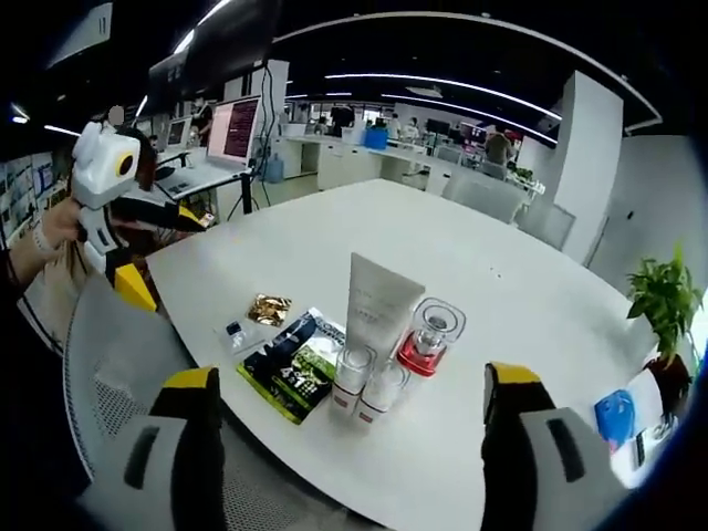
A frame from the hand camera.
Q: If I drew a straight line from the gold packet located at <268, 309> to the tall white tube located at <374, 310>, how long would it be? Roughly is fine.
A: approximately 10 in
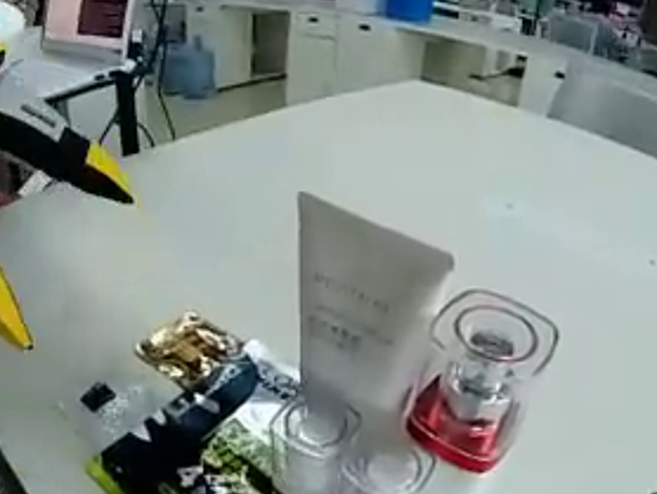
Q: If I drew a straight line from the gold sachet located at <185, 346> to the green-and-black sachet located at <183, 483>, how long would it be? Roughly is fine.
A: approximately 5 in
